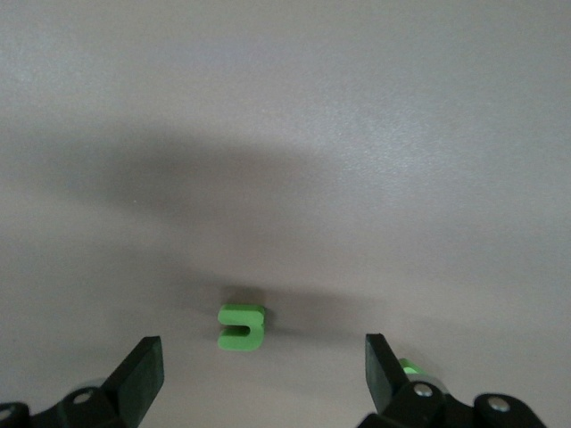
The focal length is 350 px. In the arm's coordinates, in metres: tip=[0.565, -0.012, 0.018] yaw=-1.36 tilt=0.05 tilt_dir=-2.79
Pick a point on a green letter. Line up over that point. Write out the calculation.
Green letter: at (242, 327)
Where the gripper would land: (266, 323)
Gap right in the image ≈ -0.015 m
Gap up in the image ≈ -0.006 m
Image right, in the arm's axes = (cos(yaw), sin(yaw)) = (cos(-1.36), sin(-1.36)) = (0.209, -0.978)
Image up, in the arm's axes = (-sin(yaw), cos(yaw)) = (0.978, 0.209)
Move = gap right * image right + gap up * image up = -0.015 * (0.209, -0.978) + (-0.006) * (0.978, 0.209) = (-0.009, 0.013) m
Target = tip + move = (0.565, -0.012) + (-0.009, 0.013) = (0.556, 0.001) m
Length of the move = sqrt((-0.009)^2 + 0.013^2) = 0.016 m
Lined up to begin with (within 0.02 m)? 0.016 < 0.02, so yes
